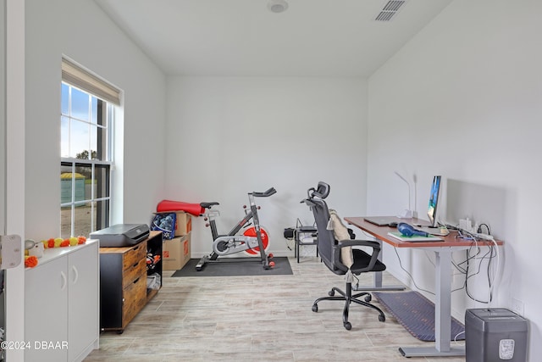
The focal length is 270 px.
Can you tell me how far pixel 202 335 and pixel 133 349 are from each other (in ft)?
1.67

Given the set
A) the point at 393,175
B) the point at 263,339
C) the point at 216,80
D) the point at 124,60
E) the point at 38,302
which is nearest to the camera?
the point at 38,302

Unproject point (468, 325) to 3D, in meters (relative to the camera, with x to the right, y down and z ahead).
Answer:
(1.33, 0.97, 1.80)

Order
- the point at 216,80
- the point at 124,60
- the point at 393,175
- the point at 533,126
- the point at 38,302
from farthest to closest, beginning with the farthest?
the point at 216,80
the point at 393,175
the point at 124,60
the point at 533,126
the point at 38,302

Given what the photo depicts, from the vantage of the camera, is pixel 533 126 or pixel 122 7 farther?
pixel 122 7

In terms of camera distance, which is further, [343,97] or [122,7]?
[343,97]

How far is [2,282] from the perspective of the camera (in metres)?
0.98

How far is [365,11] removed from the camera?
2566 mm

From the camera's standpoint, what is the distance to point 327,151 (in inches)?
172

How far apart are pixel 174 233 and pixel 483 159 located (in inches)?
143

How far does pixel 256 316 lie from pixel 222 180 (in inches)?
90.2

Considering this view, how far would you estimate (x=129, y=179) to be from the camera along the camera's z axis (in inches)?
122

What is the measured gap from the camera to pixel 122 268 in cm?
216

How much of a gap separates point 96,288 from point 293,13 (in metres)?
2.91

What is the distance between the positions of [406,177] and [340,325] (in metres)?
1.87

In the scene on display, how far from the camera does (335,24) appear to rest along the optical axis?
2777 millimetres

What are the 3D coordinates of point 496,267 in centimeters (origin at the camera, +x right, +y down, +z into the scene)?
(167, 64, 197)

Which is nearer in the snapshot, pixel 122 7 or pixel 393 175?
pixel 122 7

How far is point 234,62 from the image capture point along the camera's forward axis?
372 cm

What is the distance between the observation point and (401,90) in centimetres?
333

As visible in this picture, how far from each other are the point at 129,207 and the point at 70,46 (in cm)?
169

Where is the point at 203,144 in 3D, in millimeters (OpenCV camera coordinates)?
(-1076, -582, 4273)

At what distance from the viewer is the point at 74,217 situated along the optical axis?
2375 mm
